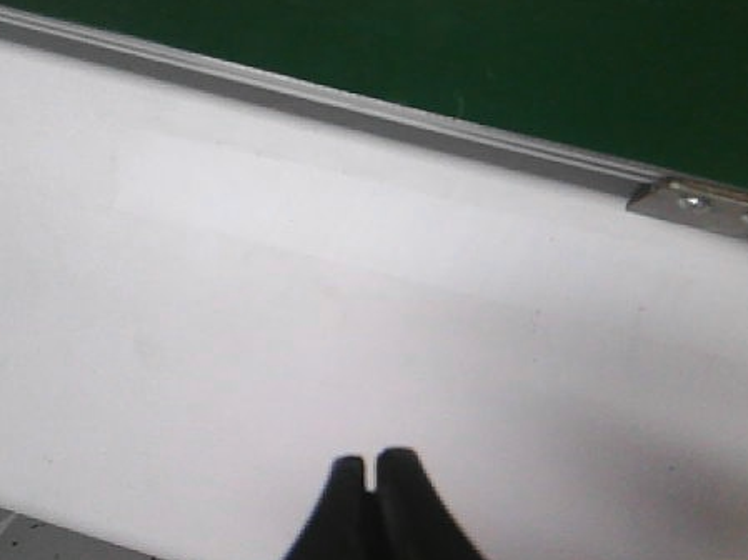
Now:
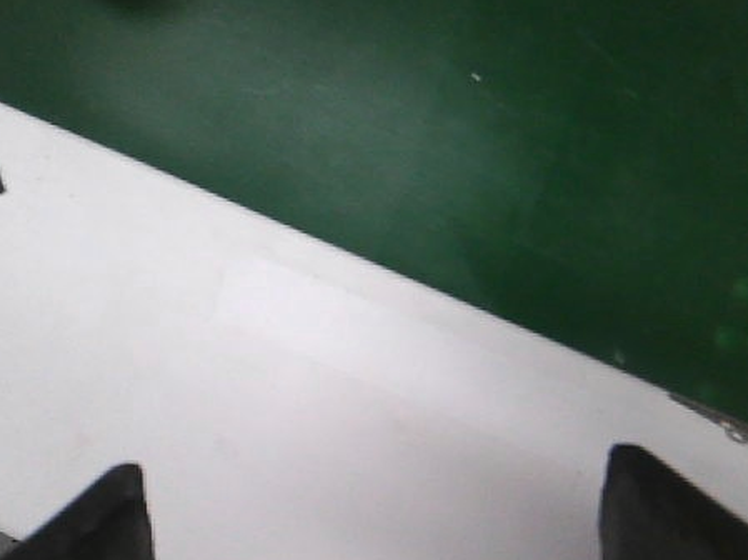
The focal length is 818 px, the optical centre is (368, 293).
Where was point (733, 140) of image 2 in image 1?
out of view
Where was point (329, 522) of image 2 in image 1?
[272, 412]
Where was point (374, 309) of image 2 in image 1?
[287, 167]
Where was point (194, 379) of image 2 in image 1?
[102, 277]
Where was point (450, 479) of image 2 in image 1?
[398, 342]
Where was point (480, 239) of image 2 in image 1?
[362, 15]
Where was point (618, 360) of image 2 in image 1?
[540, 128]
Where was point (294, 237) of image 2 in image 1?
[188, 102]
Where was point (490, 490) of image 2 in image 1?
[444, 348]
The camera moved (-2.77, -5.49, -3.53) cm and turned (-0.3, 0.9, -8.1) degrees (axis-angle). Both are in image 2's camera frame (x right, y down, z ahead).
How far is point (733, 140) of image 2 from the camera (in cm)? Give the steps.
In image 1: out of view, so can't triangulate
Depth by eye ≈ 23.2 cm
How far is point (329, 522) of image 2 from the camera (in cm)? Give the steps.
In image 1: (272, 412)
Lens distortion: small
Without the rotation = (272, 412) rotated by (0.3, -0.9, 8.1) degrees = (244, 392)
Disparity in y = 392 − 522 = -130 px
Pixels from centre = 392 − 293 = 99 px
Depth = (focal length × move down − pixels from centre × move ahead) ÷ disparity = (818 × (-5.49) − 99 × (-3.53)) ÷ (-130) = (-4490.82 − (-349.47)) ÷ (-130) = -4141.35 ÷ (-130) = 31.9 cm
